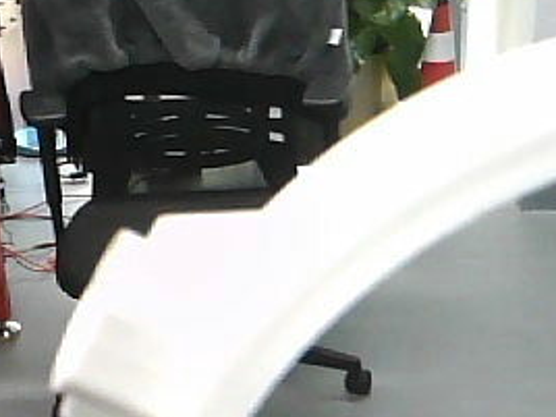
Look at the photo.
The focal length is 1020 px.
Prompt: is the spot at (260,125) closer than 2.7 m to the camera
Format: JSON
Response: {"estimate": true}

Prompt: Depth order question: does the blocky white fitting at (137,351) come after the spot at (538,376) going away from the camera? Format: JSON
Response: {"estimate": false}

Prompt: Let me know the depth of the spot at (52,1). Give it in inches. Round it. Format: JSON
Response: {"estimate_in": 76}

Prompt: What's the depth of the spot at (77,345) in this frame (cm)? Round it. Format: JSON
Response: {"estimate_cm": 9}

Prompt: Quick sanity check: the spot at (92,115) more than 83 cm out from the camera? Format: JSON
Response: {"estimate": true}

